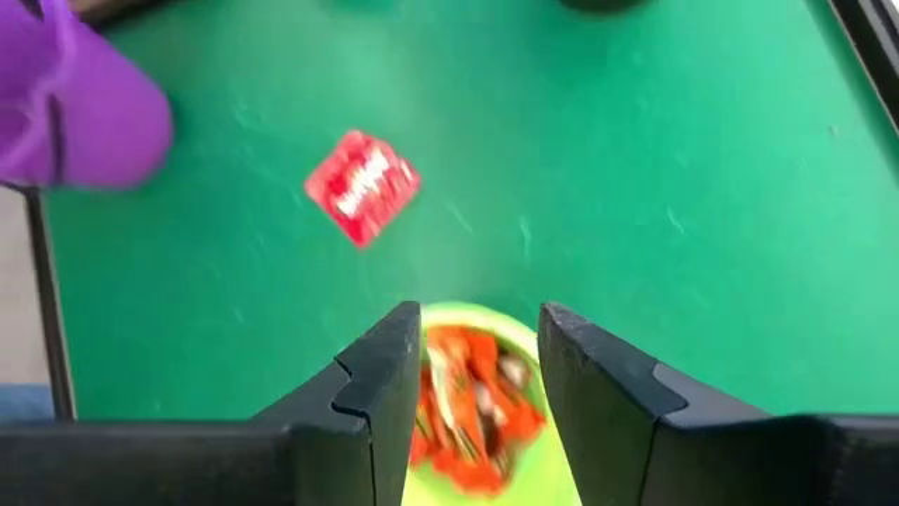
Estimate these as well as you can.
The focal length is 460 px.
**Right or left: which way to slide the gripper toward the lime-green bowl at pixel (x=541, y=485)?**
right

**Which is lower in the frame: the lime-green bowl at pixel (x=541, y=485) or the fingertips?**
the lime-green bowl at pixel (x=541, y=485)

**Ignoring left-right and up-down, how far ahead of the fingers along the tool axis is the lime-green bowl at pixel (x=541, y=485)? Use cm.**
11.9

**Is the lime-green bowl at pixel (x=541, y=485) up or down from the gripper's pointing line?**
down

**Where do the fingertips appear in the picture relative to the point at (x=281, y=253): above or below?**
below

